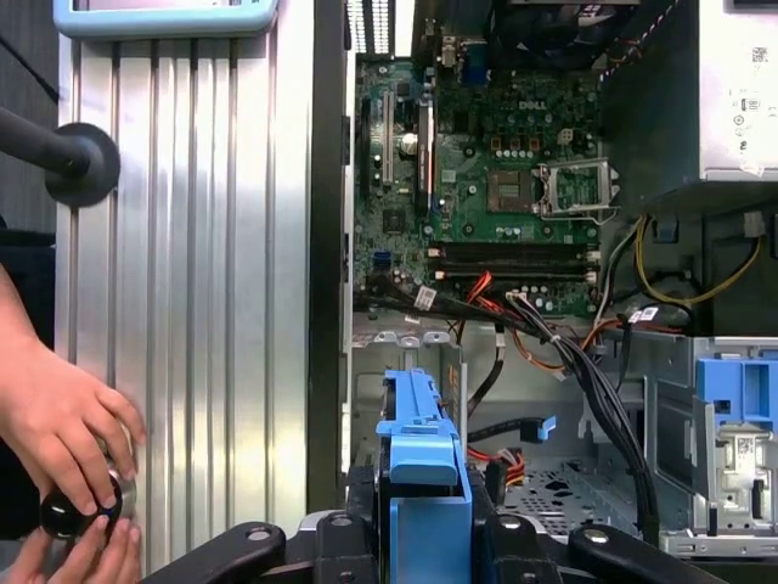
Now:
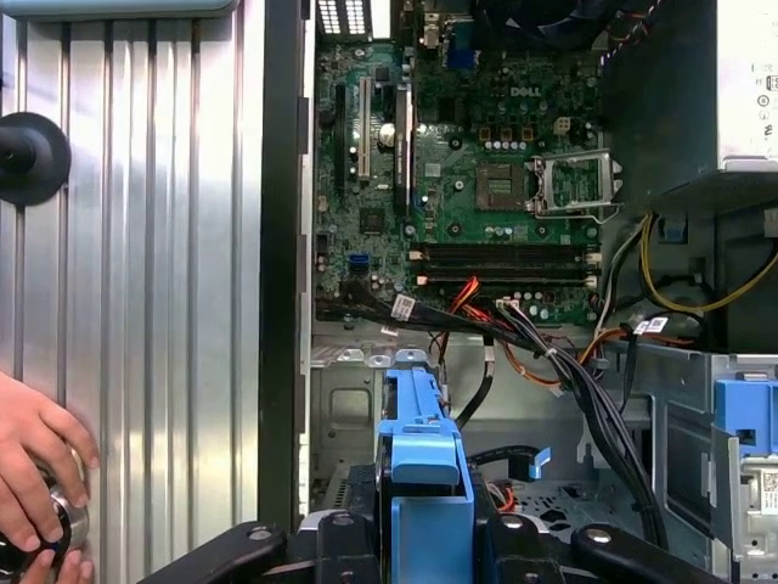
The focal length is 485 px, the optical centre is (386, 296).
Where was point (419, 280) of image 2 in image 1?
[437, 275]
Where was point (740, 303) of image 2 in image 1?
[724, 296]
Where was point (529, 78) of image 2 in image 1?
[535, 93]
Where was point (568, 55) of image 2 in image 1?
[571, 73]
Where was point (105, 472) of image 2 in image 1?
[150, 448]
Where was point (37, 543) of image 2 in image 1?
[94, 508]
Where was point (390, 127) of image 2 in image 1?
[411, 136]
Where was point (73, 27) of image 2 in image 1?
[122, 46]
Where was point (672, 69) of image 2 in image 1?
[663, 90]
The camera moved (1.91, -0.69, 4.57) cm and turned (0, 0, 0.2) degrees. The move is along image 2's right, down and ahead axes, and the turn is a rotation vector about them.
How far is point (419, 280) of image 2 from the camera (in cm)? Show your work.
Match in image 1: (437, 275)
Lens distortion: small
Corrected for the turn = (437, 275) rotated by (0, 0, -0.2) degrees = (437, 275)
Shift in x = 437 - 419 = 18 px
Pixels from centre = 437 - 386 = 51 px
Depth = (focal length * move right - pixels from centre * move ahead) / shift = (485 * 1.91 - 51 * 4.57) / 18 = (926.35 - 233.07) / 18 = 693.28 / 18 = 38.5 cm
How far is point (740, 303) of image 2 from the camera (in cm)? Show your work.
Match in image 1: (724, 296)
Lens distortion: small
Corrected for the turn = (724, 296) rotated by (0, 0, -0.2) degrees = (724, 295)
Shift in x = 724 - 740 = -16 px
Pixels from centre = 724 - 386 = 338 px
Depth = (focal length * move right - pixels from centre * move ahead) / shift = (485 * 1.91 - 338 * 4.57) / (-16) = (926.35 - 1544.66) / (-16) = -618.31 / (-16) = 38.6 cm
